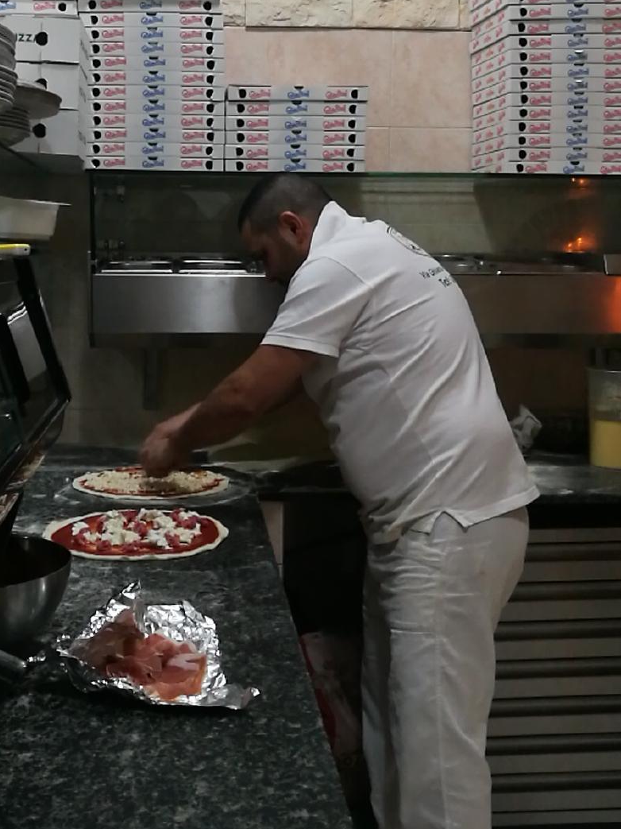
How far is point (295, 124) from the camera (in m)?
2.65
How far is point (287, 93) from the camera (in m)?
2.63
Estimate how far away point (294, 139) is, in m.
2.65
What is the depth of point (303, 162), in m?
2.66
